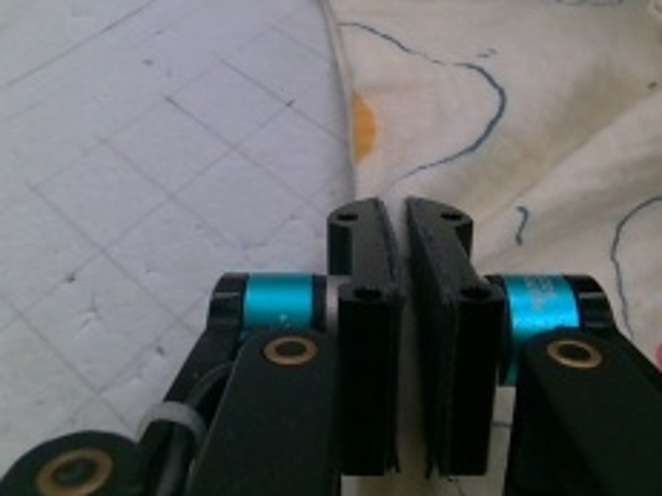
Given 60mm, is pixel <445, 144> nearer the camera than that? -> no
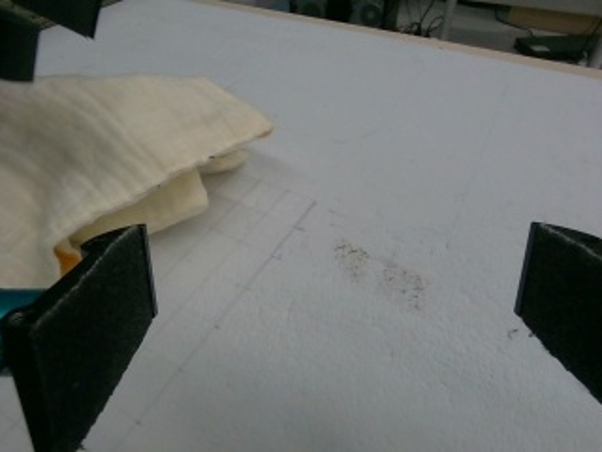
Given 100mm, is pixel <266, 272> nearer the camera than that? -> no
